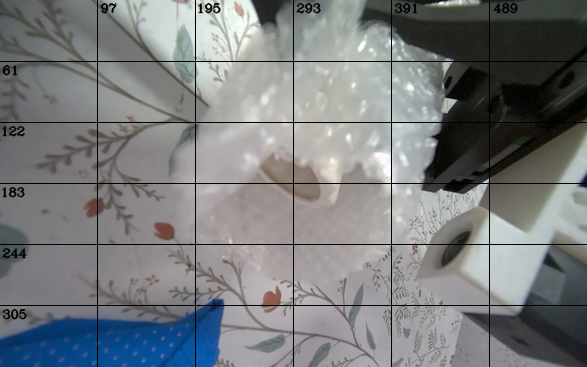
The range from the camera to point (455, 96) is 12.5 centimeters.
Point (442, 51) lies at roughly 8.8 centimeters from the camera.
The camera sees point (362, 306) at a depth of 21.1 centimeters.
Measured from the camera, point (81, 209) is 8.9 centimeters away.
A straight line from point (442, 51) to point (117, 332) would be 16.5 centimeters long.
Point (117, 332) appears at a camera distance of 8.8 centimeters.
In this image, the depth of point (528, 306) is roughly 7.0 centimeters.
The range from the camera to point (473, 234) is 8.0 centimeters.
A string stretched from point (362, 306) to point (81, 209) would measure 21.8 centimeters.
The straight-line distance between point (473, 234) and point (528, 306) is 2.4 centimeters.
